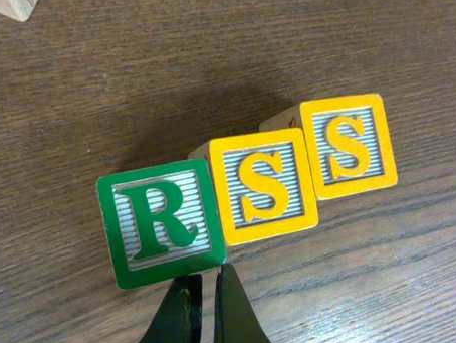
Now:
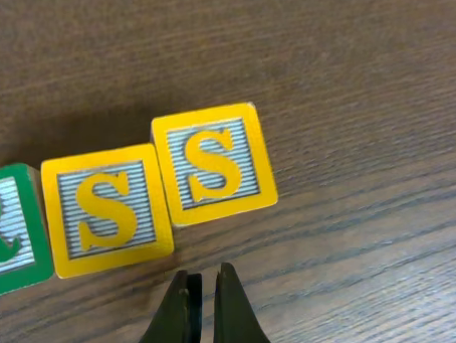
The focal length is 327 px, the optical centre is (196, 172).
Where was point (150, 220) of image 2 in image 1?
[298, 196]
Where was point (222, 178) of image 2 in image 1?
[354, 159]
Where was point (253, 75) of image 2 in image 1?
[347, 66]
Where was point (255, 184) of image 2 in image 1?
[380, 166]
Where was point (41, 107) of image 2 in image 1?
[162, 81]
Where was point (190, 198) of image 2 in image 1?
[329, 175]
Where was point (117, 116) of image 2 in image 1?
[230, 95]
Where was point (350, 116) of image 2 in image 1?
[425, 110]
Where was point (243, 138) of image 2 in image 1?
[371, 125]
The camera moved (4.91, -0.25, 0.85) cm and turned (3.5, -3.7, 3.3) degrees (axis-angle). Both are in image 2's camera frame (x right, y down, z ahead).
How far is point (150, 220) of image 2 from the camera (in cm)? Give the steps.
Match in image 1: (298, 196)
Lens distortion: small
With the camera's turn undone = (298, 196) rotated by (-3.5, 3.7, -3.3) degrees = (324, 210)
Disparity in x = 324 - 150 = 174 px
Pixels from centre = 324 - 196 = 128 px
Depth = (focal length * move right - pixels from centre * move ahead) / disparity = (327 * 4.91 - 128 * 0.85) / 174 = (1605.57 - 108.8) / 174 = 1496.77 / 174 = 8.6 cm
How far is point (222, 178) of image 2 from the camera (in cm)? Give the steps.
Match in image 1: (354, 159)
Lens distortion: small
With the camera's turn undone = (354, 159) rotated by (-3.5, 3.7, -3.3) degrees = (380, 169)
Disparity in x = 380 - 222 = 158 px
Pixels from centre = 380 - 196 = 184 px
Depth = (focal length * move right - pixels from centre * move ahead) / disparity = (327 * 4.91 - 184 * 0.85) / 158 = (1605.57 - 156.4) / 158 = 1449.17 / 158 = 9.2 cm
